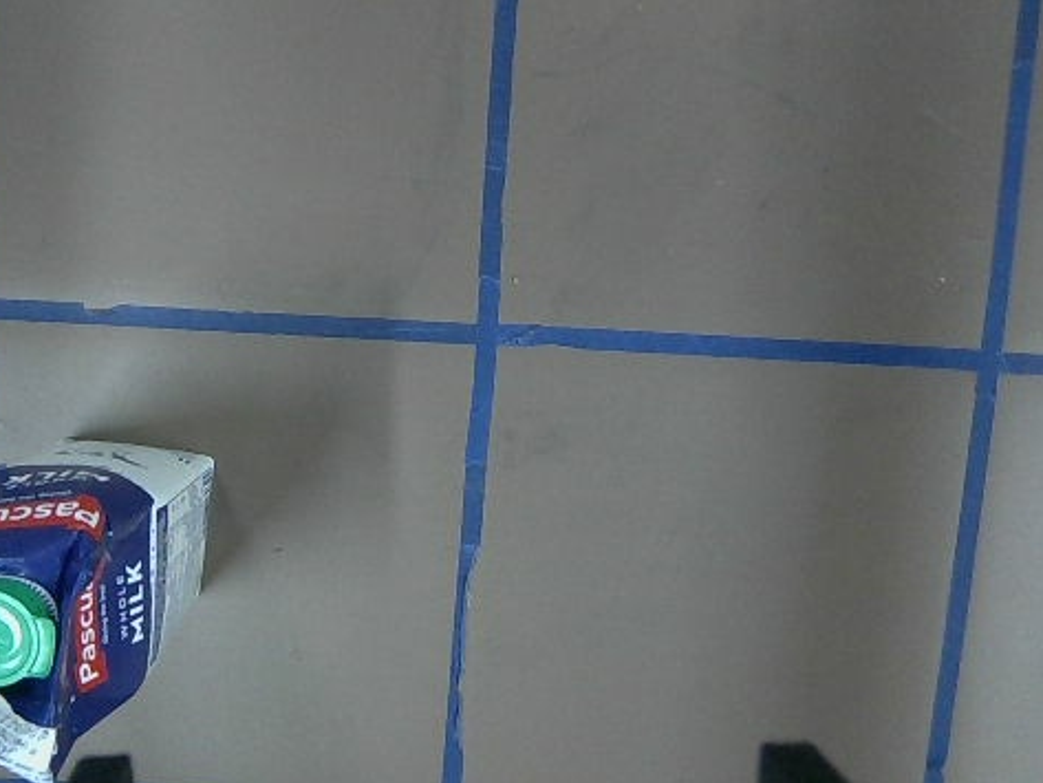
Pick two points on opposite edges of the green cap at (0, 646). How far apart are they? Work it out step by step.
Real size ≈ 3.3 cm
Opposite edges: (0, 576), (0, 687)
Apparent size = 687 − 576 = 111 px
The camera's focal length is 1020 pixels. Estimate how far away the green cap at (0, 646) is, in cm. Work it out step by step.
Depth = focal length × real size ÷ apparent size = 1020 × 3.3 ÷ 111 = 30.3 cm
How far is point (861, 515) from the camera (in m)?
0.488
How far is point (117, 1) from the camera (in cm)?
46.3
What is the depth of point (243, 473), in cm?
49.0
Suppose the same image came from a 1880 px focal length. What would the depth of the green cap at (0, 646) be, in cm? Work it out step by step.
Depth = focal length × real size ÷ apparent size = 1880 × 3.3 ÷ 111 = 55.9 cm
